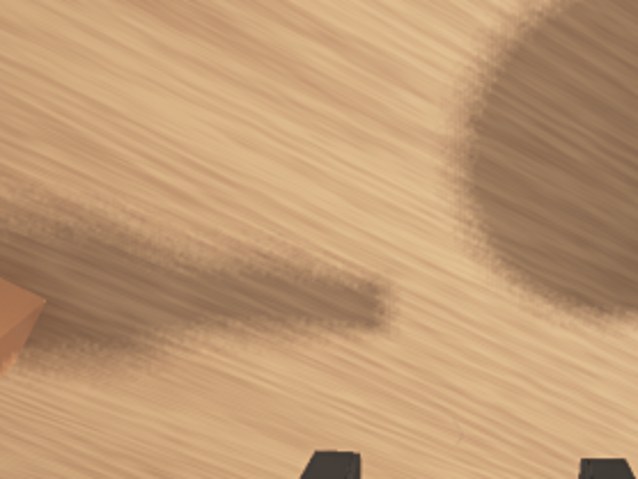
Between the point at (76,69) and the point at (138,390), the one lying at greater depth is the point at (138,390).
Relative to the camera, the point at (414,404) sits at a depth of 207mm.
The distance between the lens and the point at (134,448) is 230mm.
